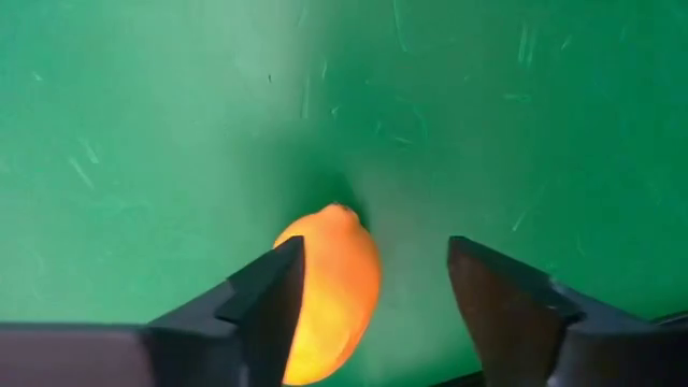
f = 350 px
Estimate depth: point [52, 109]. Use cm.
14.0 cm
Which is the closer of the two, point [354, 297] or point [67, 242]?
Point [354, 297]
Where along the depth axis is point [105, 317], counting from the camera? Use cm.
17.3 cm
Distance of point [395, 106] from the lens? Use cm.
14.7 cm
